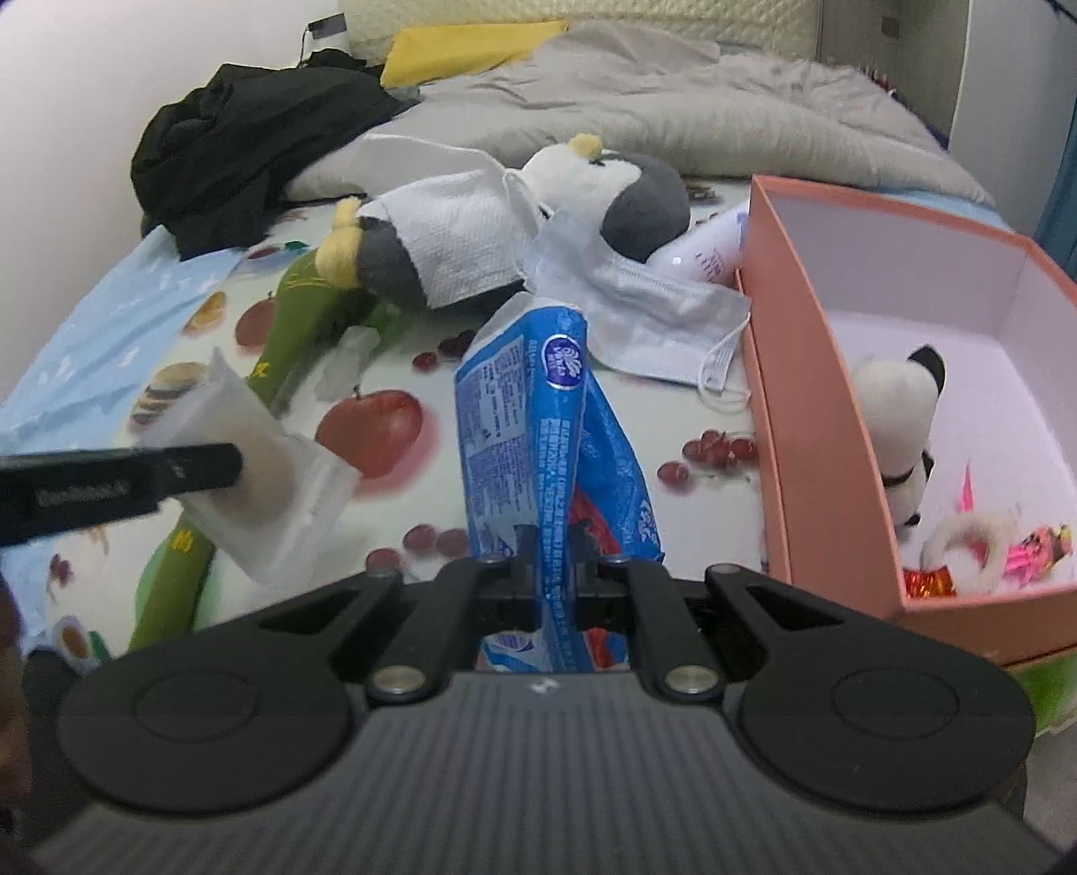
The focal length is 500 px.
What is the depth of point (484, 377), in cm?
18.8
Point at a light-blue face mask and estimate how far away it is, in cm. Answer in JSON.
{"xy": [656, 326], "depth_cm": 37.5}
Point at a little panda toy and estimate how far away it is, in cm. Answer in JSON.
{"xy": [895, 393], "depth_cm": 19.8}
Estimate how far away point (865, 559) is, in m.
0.14
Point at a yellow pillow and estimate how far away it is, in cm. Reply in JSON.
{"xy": [450, 50], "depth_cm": 134.8}
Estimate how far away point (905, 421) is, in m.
0.20
